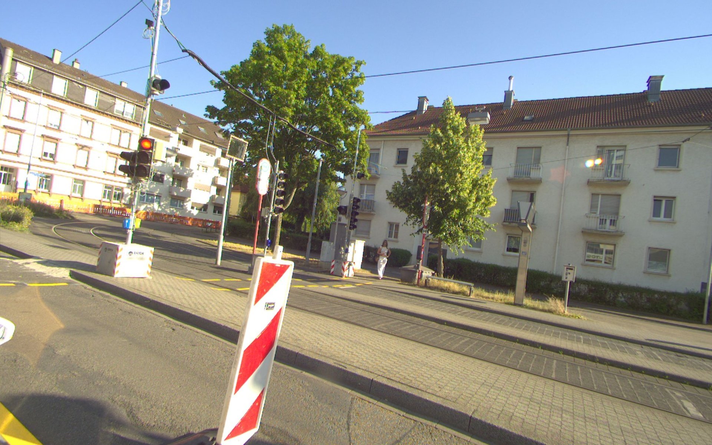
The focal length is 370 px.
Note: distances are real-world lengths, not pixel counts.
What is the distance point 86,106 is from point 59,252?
1623 inches

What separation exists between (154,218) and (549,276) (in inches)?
1607

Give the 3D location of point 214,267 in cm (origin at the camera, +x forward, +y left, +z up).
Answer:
(1221, 479, -114)

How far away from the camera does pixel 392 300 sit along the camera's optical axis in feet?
35.8

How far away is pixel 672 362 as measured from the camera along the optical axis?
7899 mm

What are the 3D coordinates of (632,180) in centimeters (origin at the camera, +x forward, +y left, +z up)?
(2166, -1630, 294)

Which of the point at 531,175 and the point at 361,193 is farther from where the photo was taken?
the point at 361,193

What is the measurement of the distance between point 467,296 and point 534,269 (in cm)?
1241

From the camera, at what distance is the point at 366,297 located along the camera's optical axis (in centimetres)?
1010

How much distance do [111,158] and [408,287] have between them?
44.6m

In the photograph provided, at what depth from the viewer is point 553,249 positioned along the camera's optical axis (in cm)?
2338

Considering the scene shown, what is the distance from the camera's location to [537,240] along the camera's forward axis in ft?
78.4

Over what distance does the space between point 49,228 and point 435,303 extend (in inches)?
710

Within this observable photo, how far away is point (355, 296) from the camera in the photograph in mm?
9883

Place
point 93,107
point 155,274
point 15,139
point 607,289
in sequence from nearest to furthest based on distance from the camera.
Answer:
point 155,274, point 607,289, point 15,139, point 93,107

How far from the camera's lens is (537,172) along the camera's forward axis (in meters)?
24.2

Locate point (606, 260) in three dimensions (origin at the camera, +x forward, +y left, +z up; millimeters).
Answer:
(25655, -17458, -1917)

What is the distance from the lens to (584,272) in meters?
22.5

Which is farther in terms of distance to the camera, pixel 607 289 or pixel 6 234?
pixel 607 289

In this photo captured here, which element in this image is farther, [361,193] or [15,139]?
[15,139]

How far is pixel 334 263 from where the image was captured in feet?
50.6

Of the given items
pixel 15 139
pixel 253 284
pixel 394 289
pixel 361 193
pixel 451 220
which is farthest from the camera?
pixel 15 139

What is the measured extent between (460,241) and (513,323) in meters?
5.91
